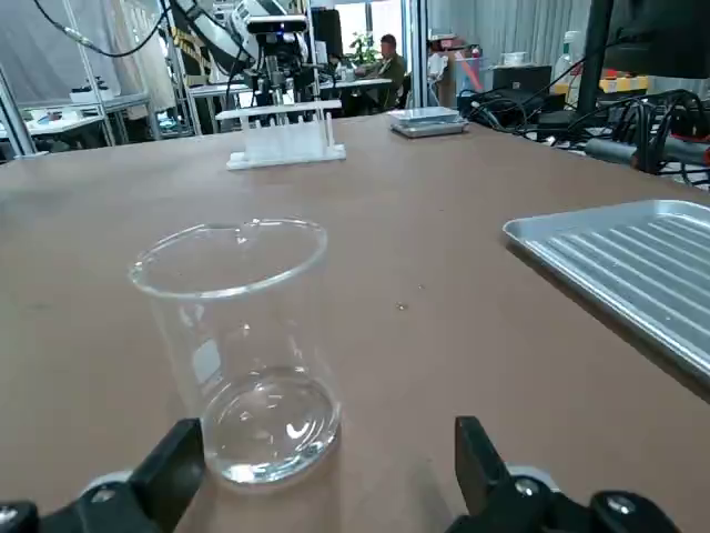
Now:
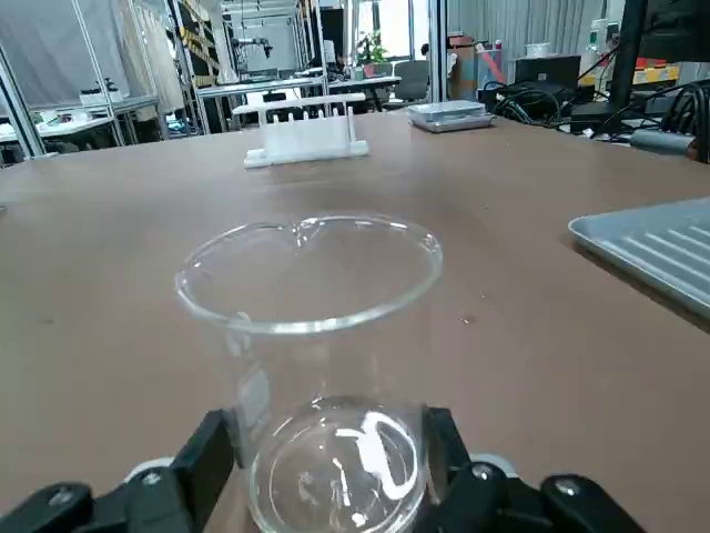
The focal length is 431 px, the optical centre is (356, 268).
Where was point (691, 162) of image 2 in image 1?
[631, 170]
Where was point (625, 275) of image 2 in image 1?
[542, 270]
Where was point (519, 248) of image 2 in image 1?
[460, 246]
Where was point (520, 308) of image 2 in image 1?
[448, 296]
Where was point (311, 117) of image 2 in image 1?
[292, 122]
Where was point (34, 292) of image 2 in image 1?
[28, 283]
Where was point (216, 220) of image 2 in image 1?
[197, 219]
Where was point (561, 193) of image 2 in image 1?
[510, 197]
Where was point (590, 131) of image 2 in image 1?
[552, 139]
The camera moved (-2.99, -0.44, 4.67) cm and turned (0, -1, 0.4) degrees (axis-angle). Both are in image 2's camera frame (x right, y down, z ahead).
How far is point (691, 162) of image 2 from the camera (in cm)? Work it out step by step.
In image 1: (631, 170)
Lens distortion: small
Without the rotation = (631, 170) rotated by (0, 1, -0.4) degrees = (641, 167)
Shift in x = 641 − 691 = -50 px
Pixels from centre = 641 − 356 = 285 px
Depth = (focal length × move right − pixels from centre × move ahead) / shift = (431 × (-2.99) − 285 × 4.67) / (-50) = (-1288.69 − 1330.95) / (-50) = -2619.64 / (-50) = 52.4 cm
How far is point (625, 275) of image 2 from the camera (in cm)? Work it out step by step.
In image 1: (542, 270)
Lens distortion: small
Without the rotation = (542, 270) rotated by (0, 1, -0.4) degrees = (551, 269)
Shift in x = 551 − 625 = -74 px
Pixels from centre = 551 − 356 = 195 px
Depth = (focal length × move right − pixels from centre × move ahead) / shift = (431 × (-2.99) − 195 × 4.67) / (-74) = (-1288.69 − 910.65) / (-74) = -2199.34 / (-74) = 29.7 cm
